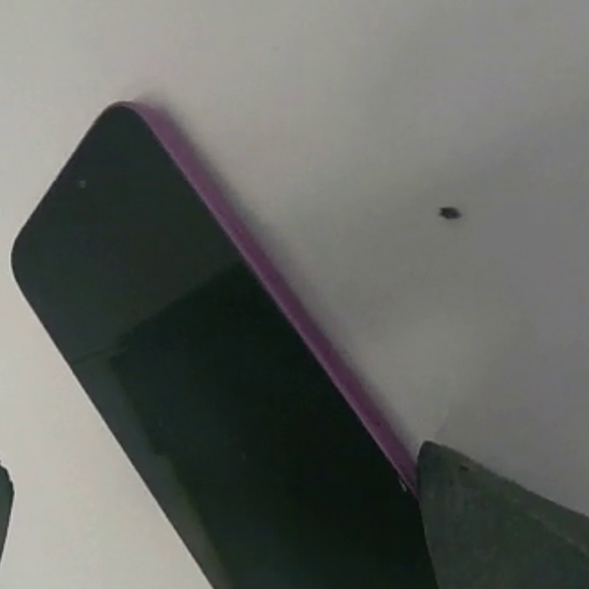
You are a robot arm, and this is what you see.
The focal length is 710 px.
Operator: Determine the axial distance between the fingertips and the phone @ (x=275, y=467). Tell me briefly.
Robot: About 15 millimeters along the axis.
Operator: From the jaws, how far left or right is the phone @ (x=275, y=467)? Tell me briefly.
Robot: Around 16 millimeters right.
